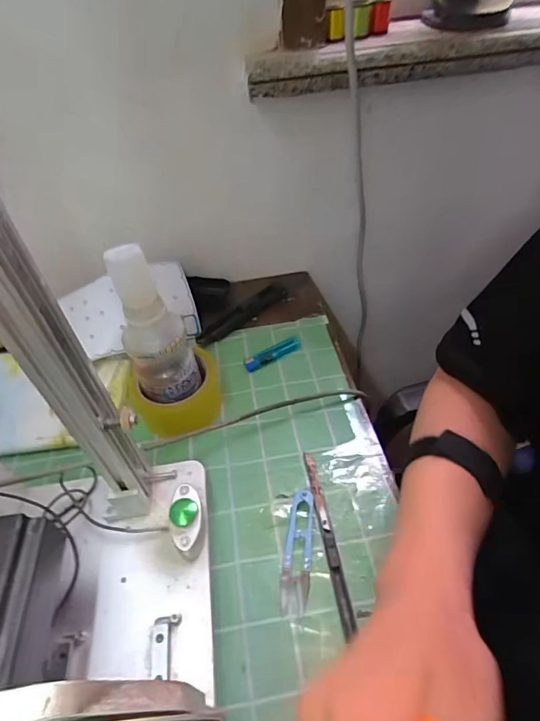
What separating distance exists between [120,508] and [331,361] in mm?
295

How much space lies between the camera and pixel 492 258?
2.109 ft

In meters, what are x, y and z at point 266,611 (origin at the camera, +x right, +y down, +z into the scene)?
(-0.002, 0.204, 0.344)

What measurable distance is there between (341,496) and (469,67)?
47.8cm

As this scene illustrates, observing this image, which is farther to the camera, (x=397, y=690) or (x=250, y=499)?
(x=250, y=499)

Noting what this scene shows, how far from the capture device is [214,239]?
59.7 cm

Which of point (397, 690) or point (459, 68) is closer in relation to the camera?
point (397, 690)

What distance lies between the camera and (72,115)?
1.439 feet

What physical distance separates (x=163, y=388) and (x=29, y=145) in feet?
1.02

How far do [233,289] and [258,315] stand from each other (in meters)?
0.07

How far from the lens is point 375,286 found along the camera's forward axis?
2.227 ft

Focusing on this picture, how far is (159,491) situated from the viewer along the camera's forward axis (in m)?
0.40

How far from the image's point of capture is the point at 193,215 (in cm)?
56.2

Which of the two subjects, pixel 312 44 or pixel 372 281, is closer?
pixel 312 44

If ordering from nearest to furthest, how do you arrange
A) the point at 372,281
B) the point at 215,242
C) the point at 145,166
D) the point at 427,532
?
1. the point at 427,532
2. the point at 145,166
3. the point at 215,242
4. the point at 372,281

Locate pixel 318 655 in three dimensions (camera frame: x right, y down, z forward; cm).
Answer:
(3.7, 22.3, 32.0)

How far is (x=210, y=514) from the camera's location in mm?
403

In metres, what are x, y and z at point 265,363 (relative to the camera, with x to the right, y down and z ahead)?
(-0.006, 0.004, 0.527)

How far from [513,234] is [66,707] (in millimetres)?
713

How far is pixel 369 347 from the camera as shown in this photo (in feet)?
2.41

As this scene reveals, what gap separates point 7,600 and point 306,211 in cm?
51.6

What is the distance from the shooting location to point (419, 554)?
0.816 feet

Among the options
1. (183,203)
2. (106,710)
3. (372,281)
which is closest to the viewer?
(106,710)
